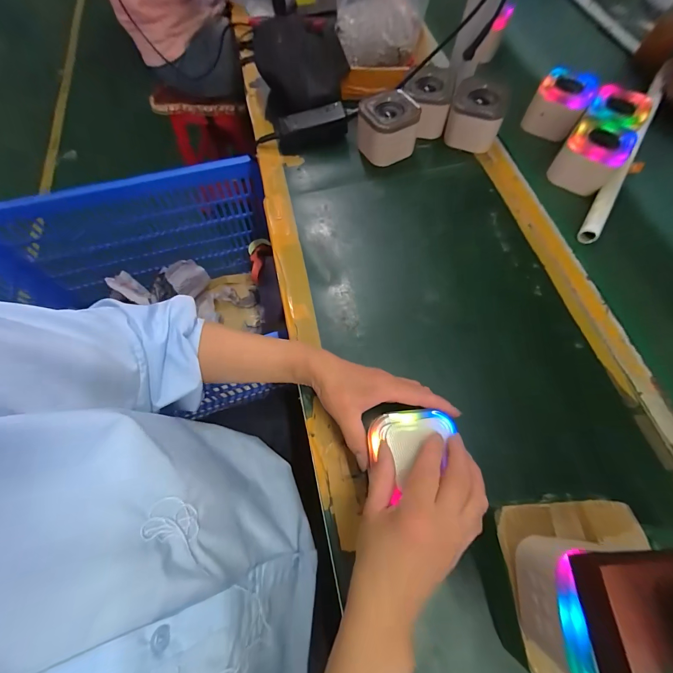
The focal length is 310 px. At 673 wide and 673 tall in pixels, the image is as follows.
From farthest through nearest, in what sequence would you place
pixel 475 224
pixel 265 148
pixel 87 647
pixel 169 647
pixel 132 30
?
pixel 132 30
pixel 265 148
pixel 475 224
pixel 169 647
pixel 87 647

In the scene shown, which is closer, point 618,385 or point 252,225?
point 618,385

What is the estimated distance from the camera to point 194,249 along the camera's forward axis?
35.00 inches

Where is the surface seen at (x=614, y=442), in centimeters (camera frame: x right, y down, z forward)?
(32.6, 12.4, 36.2)

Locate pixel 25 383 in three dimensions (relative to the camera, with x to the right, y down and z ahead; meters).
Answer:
(-0.200, 0.030, 0.198)

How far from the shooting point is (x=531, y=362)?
0.409 metres

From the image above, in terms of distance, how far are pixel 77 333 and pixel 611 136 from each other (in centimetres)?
76.8

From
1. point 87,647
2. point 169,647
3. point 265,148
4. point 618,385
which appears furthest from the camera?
point 265,148

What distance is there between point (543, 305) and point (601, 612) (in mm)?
362

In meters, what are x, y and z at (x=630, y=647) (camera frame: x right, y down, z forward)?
(0.148, 0.157, 0.155)

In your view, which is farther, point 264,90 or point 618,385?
point 264,90

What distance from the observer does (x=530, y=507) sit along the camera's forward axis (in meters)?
0.300

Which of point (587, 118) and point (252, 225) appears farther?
point (252, 225)

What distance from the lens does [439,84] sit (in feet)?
1.726

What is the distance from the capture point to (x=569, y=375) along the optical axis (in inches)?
15.75

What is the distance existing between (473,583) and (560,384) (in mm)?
255

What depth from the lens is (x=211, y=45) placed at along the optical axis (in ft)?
2.702

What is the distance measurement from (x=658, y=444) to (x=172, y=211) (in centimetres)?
99.8

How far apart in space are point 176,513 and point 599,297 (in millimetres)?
573

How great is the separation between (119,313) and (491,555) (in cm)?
44.7

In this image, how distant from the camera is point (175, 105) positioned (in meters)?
1.038

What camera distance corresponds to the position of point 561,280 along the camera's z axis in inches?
17.69

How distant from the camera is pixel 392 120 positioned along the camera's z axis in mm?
501
